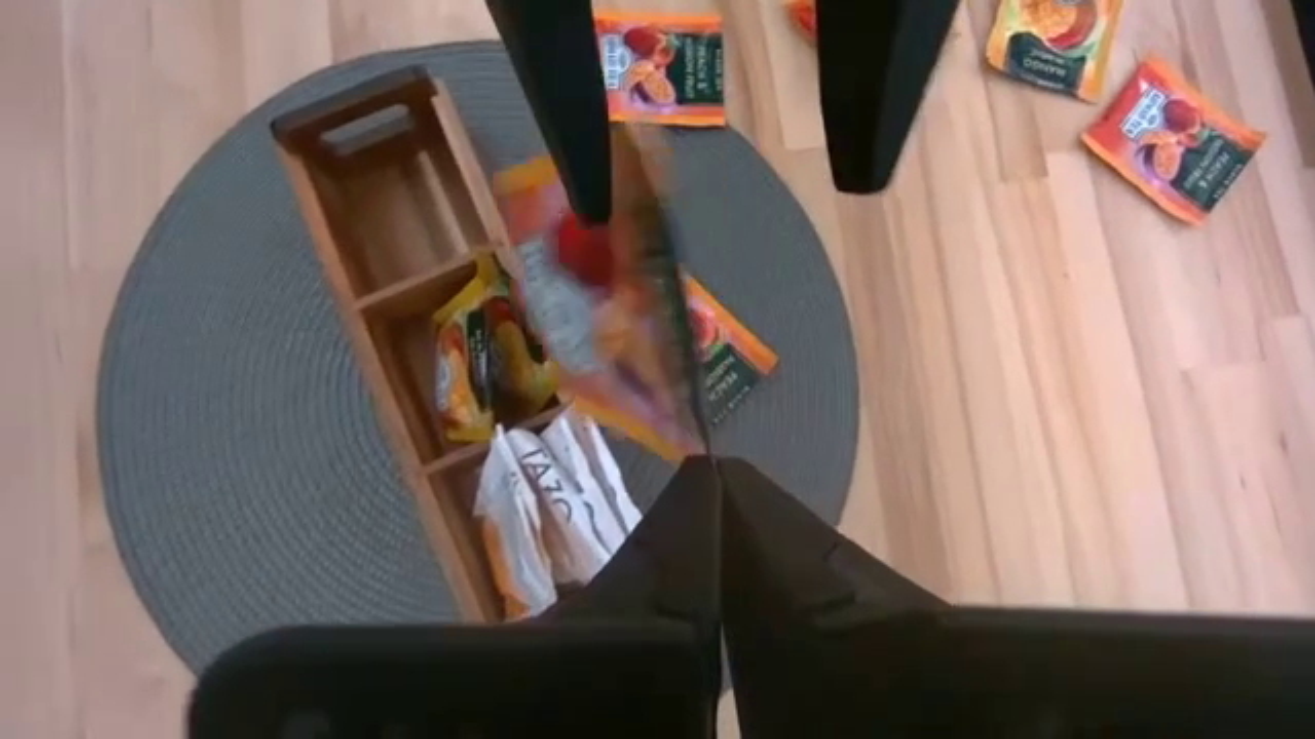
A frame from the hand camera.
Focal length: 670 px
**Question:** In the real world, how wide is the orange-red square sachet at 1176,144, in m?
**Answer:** 0.075 metres

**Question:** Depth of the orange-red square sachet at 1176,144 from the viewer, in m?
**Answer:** 0.348 metres

